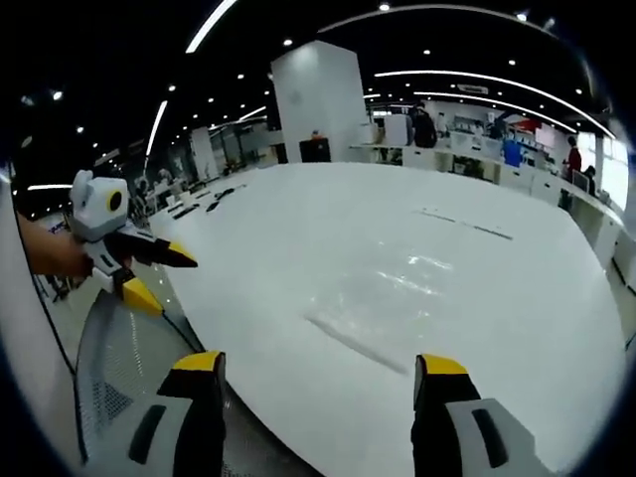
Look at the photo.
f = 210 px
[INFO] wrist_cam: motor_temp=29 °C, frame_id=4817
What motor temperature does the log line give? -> 29 °C
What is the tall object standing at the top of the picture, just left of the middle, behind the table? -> It is a large white pillar.
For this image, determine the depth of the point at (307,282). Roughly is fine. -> 35 centimeters
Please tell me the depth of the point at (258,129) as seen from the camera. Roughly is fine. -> 544 centimeters
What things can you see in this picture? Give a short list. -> White table, grippers, a hand, pillar, people, ceiling lights
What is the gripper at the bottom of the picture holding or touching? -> It doesn't appear to be holding anything, as its jaws are open with nothing between them.
